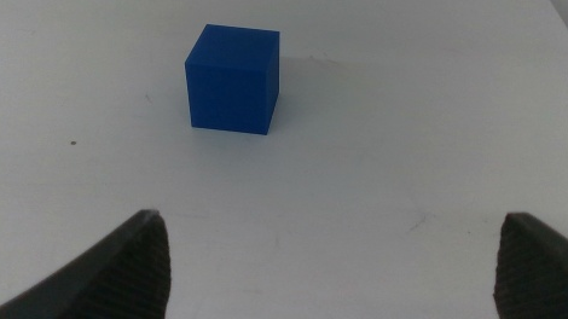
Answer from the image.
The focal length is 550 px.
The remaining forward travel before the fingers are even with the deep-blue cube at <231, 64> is 226 millimeters.
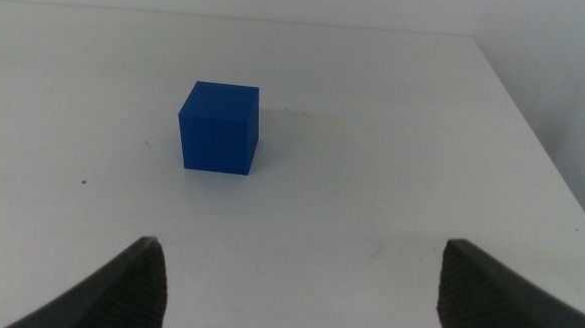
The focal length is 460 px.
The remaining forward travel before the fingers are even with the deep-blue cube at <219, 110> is 233 millimeters.
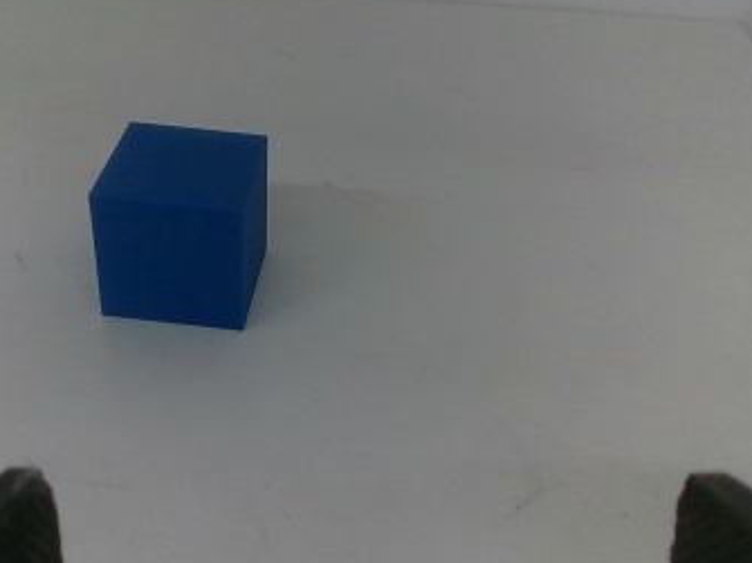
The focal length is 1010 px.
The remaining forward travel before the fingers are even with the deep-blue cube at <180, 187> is 232 millimeters.
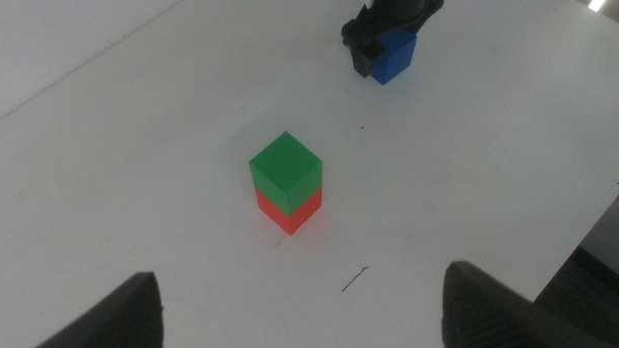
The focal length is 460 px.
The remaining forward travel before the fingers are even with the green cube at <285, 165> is 305 millimeters.
